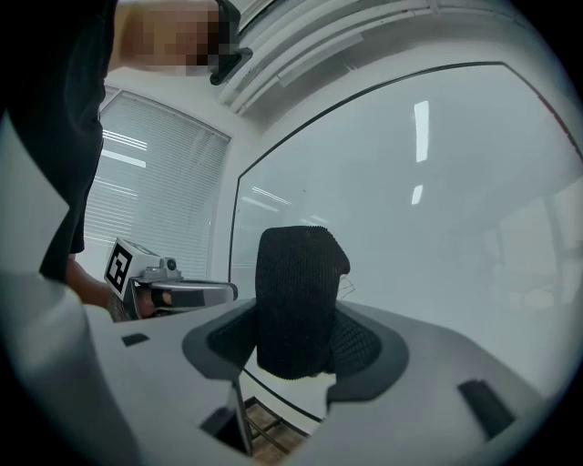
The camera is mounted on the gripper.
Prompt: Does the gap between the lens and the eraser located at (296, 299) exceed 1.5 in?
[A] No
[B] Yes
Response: [B]

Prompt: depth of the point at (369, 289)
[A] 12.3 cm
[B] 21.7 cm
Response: [B]

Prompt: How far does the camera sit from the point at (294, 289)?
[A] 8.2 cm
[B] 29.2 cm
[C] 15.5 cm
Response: [A]

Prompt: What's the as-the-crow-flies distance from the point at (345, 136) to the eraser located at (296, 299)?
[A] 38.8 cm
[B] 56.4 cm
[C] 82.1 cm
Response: [A]

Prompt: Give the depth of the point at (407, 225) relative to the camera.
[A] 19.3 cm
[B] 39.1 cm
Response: [A]

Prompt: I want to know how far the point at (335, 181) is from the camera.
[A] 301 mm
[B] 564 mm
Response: [A]

